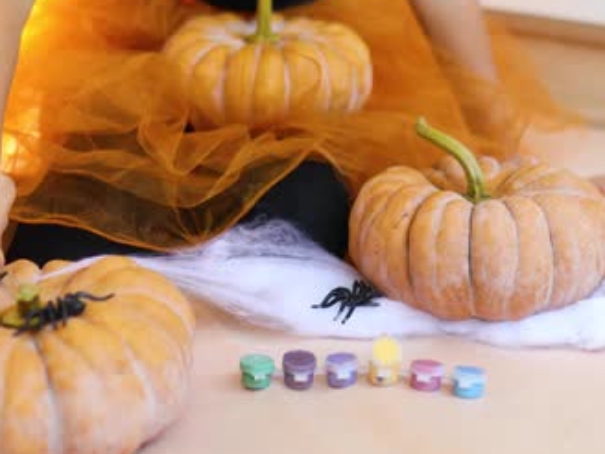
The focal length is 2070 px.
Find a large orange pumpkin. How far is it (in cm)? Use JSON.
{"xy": [482, 235], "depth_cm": 164.5}
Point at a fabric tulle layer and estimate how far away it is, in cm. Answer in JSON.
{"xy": [106, 95], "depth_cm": 180.4}
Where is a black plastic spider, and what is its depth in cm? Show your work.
Position in the image: (58, 312)
Opposite edges: (15, 333), (115, 294)
Apparent size = √((115 - 15)² + (333 - 294)²) = 107 px
True size ≈ 7.6 cm
Depth = focal length × true size / apparent size = 2070 × 7.6 / 107 = 147.0 cm
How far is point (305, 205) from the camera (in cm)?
177.6
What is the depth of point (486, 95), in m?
1.953
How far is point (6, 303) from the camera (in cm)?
153.0
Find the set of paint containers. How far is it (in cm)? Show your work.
Position in the image: (353, 373)
Opposite edges: (240, 366), (484, 375)
Apparent size = √((484 - 240)² + (375 - 366)²) = 244 px
True size ≈ 19.0 cm
Depth = focal length × true size / apparent size = 2070 × 19.0 / 244 = 161.2 cm
